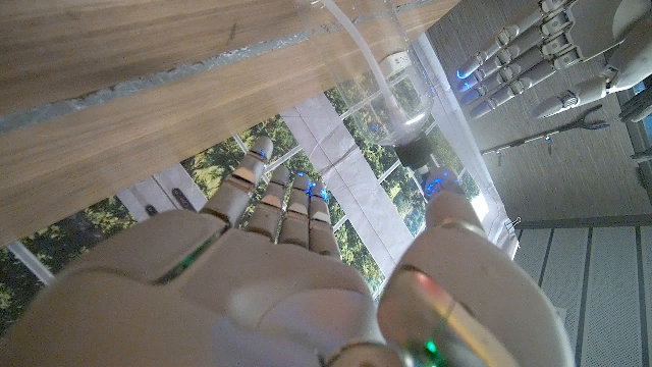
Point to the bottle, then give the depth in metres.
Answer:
(408, 97), 0.183 metres

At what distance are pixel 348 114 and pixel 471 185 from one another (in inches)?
21.75

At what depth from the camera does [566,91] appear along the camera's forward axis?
0.868 feet

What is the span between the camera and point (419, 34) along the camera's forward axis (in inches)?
26.33

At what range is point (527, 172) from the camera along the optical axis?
158.0cm

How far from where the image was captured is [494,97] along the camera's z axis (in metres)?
0.307

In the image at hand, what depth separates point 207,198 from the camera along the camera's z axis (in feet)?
1.420

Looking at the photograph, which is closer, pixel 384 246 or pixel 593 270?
pixel 384 246

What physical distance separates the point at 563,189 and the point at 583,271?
490 mm

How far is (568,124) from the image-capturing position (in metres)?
1.302

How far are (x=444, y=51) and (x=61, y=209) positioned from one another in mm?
1694

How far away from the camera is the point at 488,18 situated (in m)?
1.177

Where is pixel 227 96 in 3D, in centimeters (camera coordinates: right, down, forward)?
(-13.4, -11.6, 29.9)

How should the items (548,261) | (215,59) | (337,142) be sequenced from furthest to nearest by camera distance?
(548,261)
(337,142)
(215,59)

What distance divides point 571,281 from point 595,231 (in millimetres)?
422

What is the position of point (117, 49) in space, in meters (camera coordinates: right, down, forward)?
(-0.135, -0.084, 0.145)

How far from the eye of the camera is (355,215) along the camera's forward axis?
23.48 inches

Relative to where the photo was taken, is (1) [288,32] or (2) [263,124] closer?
(1) [288,32]
